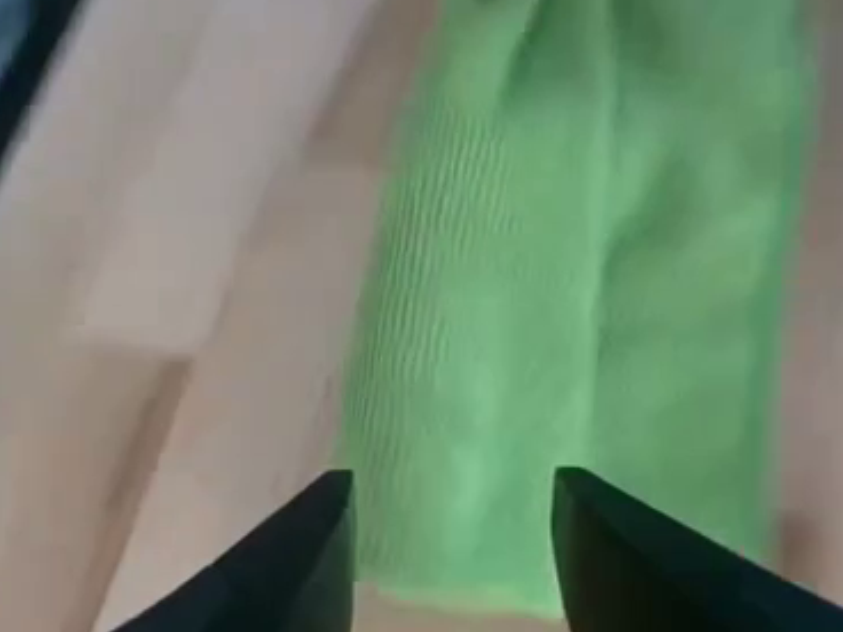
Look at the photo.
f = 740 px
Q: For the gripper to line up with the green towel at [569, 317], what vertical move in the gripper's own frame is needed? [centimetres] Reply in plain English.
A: You need 0.8 cm up.
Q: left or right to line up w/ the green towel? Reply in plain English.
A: Right, judging by the image.
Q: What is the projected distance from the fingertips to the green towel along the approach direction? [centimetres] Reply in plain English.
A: Estimated 6.9 cm.
